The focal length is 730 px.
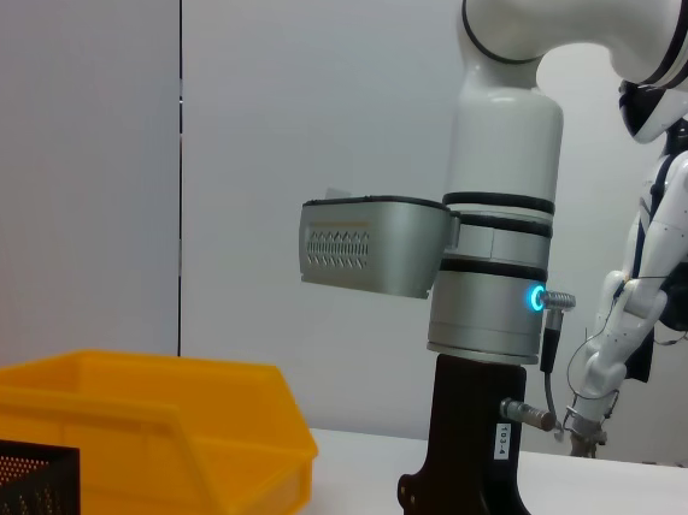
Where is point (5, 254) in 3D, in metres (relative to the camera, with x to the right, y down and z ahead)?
(-0.284, -0.003, 0.615)

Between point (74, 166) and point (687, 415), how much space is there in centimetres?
227.6

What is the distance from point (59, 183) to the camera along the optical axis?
0.676 m

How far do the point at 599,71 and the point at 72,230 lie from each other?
208.2 centimetres

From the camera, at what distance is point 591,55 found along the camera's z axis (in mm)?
2392

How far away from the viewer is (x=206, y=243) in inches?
34.70

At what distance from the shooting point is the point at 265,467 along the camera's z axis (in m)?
0.550

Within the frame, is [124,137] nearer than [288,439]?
No

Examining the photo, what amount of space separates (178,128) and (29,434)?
48.7 cm

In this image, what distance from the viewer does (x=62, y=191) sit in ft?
2.232

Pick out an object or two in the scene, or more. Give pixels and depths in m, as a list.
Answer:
- pen holder [9,491]: 0.332 m
- trash can [130,444]: 0.447 m

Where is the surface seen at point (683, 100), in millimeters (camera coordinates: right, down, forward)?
(842, -391, 1860)

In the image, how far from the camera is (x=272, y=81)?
0.857 metres

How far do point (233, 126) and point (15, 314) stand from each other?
351 millimetres

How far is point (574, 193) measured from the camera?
7.942ft

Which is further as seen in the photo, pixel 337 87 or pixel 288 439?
pixel 337 87

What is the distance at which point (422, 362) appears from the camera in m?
0.828
